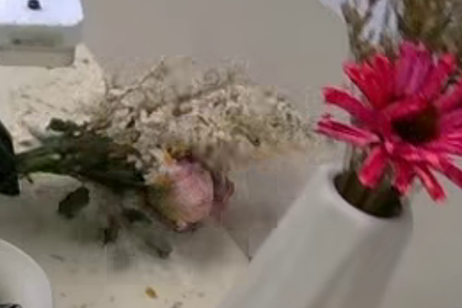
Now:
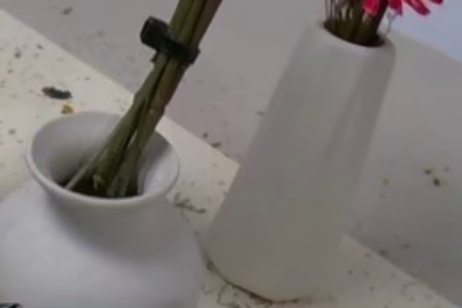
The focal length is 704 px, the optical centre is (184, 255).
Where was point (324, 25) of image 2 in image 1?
[334, 179]
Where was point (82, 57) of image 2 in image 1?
hidden
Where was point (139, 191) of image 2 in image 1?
out of view
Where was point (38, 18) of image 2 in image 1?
hidden
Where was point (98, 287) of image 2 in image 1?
out of view
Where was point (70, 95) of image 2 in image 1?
hidden
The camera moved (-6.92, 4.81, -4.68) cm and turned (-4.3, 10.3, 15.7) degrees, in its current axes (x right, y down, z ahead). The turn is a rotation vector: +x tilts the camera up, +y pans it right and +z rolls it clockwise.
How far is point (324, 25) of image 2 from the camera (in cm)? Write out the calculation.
Match in image 1: (334, 179)
Lens distortion: small
Without the rotation = (334, 179) rotated by (4.3, -10.3, -15.7) degrees = (175, 107)
Parallax in x = 175 - 324 = -149 px
Pixels from centre = 175 - 184 = -9 px
Depth = (focal length * move right - pixels from centre * move ahead) / parallax = (704 * (-6.92) - (-9) * (-4.68)) / (-149) = (-4871.68 - 42.12) / (-149) = -4913.8 / (-149) = 33.0 cm
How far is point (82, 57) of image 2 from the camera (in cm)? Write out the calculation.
Match in image 1: hidden, so can't triangulate
Depth: about 57.1 cm
